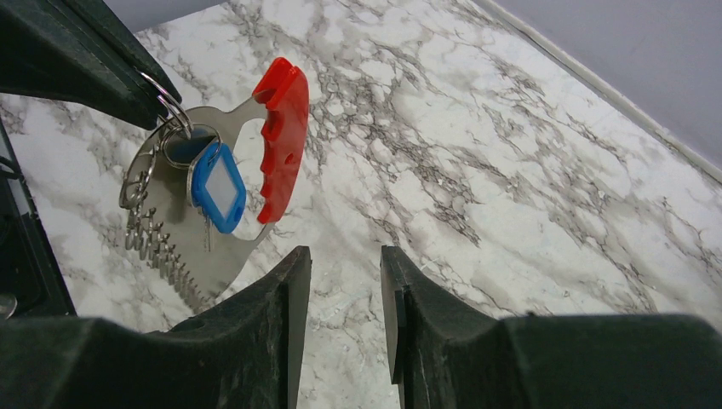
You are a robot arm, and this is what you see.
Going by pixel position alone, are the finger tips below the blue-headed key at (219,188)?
Yes
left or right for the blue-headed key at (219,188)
Left
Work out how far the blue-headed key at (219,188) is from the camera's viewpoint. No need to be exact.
13 cm
